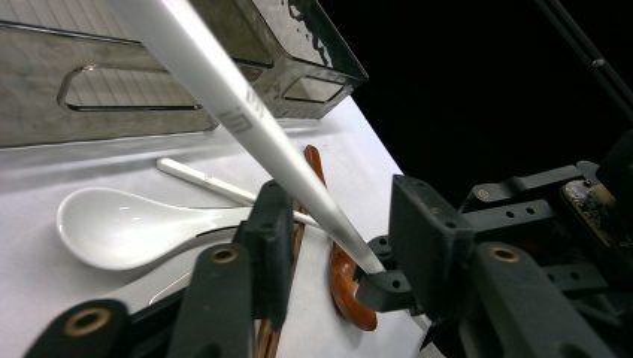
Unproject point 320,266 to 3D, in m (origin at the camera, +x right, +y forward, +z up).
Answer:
(0.003, 0.263, -0.071)

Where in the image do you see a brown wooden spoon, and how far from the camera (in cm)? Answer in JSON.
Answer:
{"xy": [347, 287], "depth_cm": 24.7}

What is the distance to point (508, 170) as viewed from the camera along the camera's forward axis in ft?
3.33

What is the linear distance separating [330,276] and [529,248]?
143 mm

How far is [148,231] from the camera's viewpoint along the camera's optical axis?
6.62 inches

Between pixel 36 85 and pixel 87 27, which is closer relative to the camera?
pixel 36 85

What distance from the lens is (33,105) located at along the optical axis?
13.9cm

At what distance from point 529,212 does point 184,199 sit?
0.627 ft

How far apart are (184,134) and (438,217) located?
207 millimetres

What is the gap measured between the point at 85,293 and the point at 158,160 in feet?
0.28

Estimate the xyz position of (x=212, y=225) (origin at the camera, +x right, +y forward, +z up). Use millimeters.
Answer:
(-63, 196, -28)

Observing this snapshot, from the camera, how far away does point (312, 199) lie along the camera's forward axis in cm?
7.4

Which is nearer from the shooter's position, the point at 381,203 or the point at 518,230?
the point at 518,230

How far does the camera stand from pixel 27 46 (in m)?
0.11

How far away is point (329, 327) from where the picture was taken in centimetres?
23.6

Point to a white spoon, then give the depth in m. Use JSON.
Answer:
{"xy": [127, 227], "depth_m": 0.161}

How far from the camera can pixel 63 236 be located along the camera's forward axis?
131 millimetres

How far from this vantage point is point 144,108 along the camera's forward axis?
181 mm

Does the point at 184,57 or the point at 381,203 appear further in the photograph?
the point at 381,203
